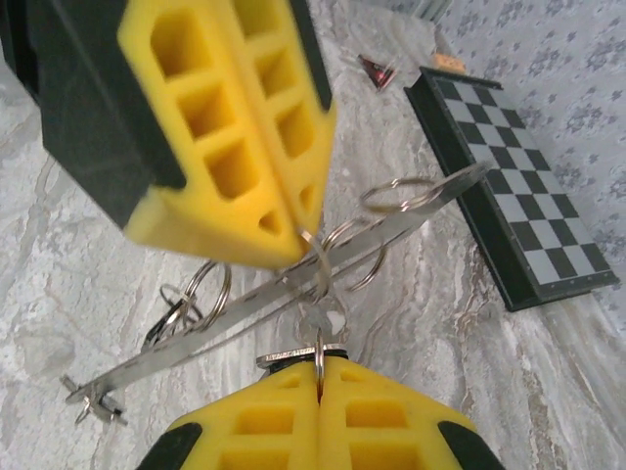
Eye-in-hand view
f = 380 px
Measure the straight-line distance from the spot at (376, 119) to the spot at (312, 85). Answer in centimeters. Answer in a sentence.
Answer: The vector from the spot at (376, 119) to the spot at (312, 85) has a length of 45.2 centimeters.
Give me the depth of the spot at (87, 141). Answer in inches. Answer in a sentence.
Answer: The spot at (87, 141) sits 2.9 inches from the camera.
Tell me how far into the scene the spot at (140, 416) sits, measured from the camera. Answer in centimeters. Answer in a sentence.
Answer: In this image, the depth of the spot at (140, 416) is roughly 25.4 centimeters.
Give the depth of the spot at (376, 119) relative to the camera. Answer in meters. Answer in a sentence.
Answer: The spot at (376, 119) sits 0.515 meters from the camera.
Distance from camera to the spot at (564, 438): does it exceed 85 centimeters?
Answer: Nope.
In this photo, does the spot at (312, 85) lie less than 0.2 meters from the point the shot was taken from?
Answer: Yep.
